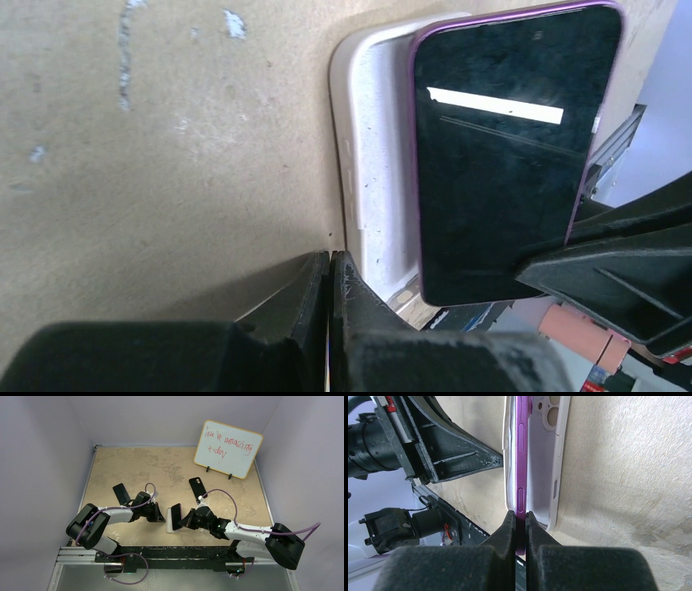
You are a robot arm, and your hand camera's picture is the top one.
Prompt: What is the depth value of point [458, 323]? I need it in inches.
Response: 12.3

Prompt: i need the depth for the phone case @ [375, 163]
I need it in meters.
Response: 0.140

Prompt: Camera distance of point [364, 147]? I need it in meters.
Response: 0.132

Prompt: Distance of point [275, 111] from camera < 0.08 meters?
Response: no

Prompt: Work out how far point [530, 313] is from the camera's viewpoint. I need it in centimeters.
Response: 57.3

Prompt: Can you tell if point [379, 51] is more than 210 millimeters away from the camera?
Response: no

